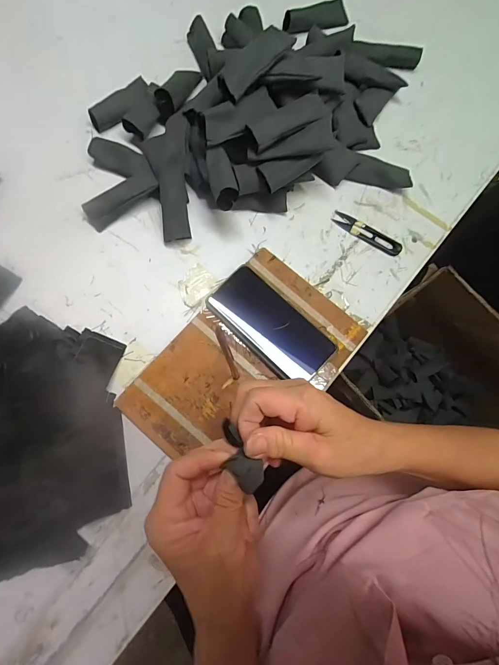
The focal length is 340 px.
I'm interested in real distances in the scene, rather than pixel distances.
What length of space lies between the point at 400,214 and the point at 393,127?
0.141m

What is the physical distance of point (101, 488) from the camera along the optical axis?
0.382 m

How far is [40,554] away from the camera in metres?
0.355

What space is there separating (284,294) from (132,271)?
0.202 m

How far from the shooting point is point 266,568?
1.080 ft

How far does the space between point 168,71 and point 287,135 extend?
26.6 cm

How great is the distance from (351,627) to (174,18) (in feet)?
2.644

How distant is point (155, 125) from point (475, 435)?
54.1 cm

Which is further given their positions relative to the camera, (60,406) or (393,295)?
(393,295)

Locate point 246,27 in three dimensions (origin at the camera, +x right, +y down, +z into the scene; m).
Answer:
(-0.005, -0.456, 0.512)

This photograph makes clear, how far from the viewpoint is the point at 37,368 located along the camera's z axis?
38.2cm

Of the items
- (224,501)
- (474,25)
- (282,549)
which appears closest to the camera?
(224,501)

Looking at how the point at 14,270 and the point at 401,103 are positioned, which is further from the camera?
the point at 401,103

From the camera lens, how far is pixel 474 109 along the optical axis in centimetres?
52.1

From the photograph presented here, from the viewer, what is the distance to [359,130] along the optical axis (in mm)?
482

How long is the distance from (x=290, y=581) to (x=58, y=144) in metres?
0.620

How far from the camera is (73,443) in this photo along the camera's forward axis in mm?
380

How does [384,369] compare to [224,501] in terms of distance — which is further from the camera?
[384,369]

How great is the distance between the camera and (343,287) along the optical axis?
451 millimetres

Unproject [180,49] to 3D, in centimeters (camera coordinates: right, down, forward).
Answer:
(-10.9, -44.3, 53.4)

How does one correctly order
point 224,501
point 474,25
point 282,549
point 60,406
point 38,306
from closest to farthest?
point 224,501 → point 282,549 → point 60,406 → point 38,306 → point 474,25

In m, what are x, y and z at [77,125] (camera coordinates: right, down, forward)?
(-0.256, -0.306, 0.501)

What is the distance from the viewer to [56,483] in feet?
1.210
